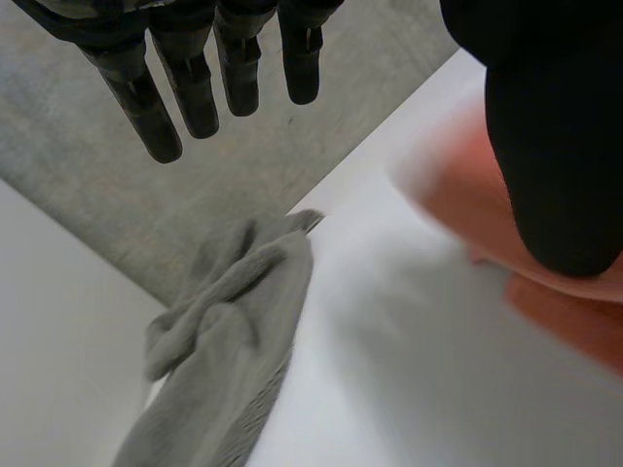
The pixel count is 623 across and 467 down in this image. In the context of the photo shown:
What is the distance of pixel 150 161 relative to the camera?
571mm

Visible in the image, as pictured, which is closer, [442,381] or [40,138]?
[442,381]

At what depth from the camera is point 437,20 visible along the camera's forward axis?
567 millimetres

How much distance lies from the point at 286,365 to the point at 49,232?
1.497 feet

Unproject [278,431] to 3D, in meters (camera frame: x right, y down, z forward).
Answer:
(-0.020, 0.114, 0.222)

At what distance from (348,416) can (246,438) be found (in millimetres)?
77

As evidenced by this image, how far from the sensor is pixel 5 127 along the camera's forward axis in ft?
1.74

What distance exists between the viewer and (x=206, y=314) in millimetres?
346

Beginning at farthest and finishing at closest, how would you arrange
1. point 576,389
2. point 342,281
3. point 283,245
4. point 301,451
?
point 283,245 → point 342,281 → point 301,451 → point 576,389

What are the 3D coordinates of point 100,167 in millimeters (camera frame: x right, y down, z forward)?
(-314, -103, 564)

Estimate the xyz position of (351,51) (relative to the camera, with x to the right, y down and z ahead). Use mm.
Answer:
(58, -276, 564)

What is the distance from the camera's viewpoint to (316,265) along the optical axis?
35.7cm

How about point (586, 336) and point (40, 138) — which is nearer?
point (586, 336)

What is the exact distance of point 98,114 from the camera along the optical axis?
1.779 ft

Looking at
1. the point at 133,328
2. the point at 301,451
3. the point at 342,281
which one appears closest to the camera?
the point at 301,451

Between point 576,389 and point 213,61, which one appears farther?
point 213,61

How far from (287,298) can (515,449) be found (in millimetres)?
218

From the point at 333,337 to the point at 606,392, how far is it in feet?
0.50

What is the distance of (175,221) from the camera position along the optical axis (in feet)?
1.98

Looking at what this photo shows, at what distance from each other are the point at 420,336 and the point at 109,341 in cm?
42.3

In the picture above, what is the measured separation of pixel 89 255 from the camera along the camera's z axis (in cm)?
56.9

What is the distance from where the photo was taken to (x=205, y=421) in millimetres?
273

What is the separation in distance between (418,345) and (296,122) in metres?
0.46
